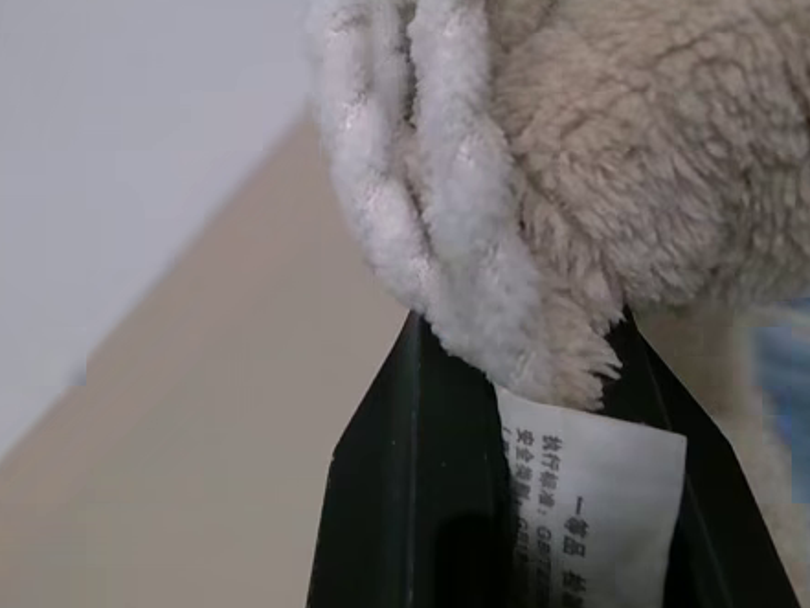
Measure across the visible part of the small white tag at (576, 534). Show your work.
Real size ≈ 1.3 cm
Edges: (518, 534), (673, 534)
Apparent size = 673 - 518 = 155 px
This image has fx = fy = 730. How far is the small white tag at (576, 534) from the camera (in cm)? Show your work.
Depth = focal length · real size / apparent size = 730 · 1.3 / 155 = 6.1 cm
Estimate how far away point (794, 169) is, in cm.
7.1
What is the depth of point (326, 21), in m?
0.074
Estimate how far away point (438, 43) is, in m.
0.071
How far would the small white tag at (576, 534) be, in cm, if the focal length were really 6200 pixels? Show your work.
Depth = focal length · real size / apparent size = 6200 · 1.3 / 155 = 52.0 cm
